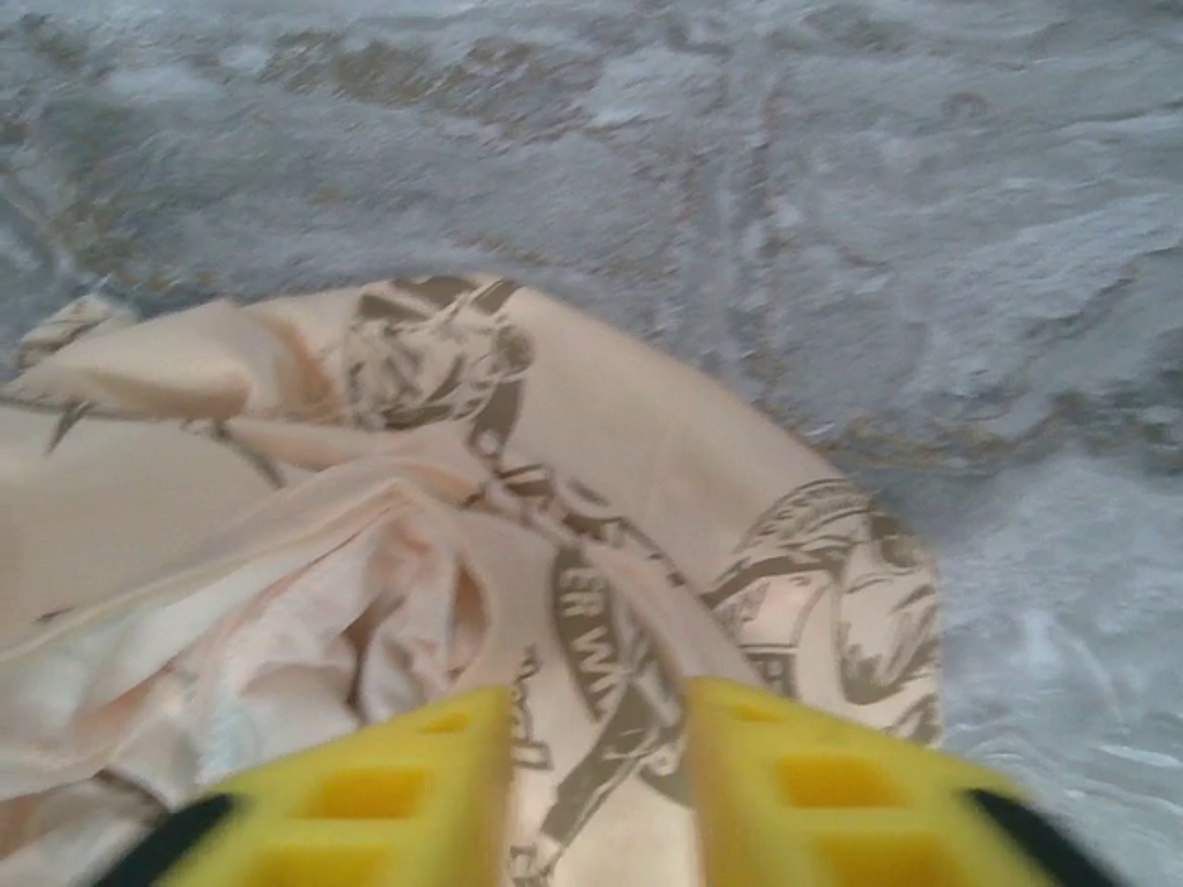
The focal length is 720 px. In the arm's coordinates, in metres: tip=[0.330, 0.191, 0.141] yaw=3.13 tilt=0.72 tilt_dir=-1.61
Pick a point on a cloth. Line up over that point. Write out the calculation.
Cloth: at (195, 642)
Where the gripper would land: (591, 681)
Gap right in the image: about -0.073 m
Gap up in the image: about 0.011 m
Image right, in the arm's axes = (cos(yaw), sin(yaw)) = (cos(3.13), sin(3.13)) = (-1.000, 0.012)
Image up, in the arm's axes = (-sin(yaw), cos(yaw)) = (-0.012, -1.000)
Move = gap right * image right + gap up * image up = -0.073 * (-1.000, 0.012) + 0.011 * (-0.012, -1.000) = (0.073, -0.012) m
New position = tip + move = (0.330, 0.191) + (0.073, -0.012) = (0.403, 0.179) m
Length of the move = sqrt(0.073^2 + (-0.012)^2) = 0.074 m
Already lined up (within 0.02 m)? 0.074 >= 0.02, so no
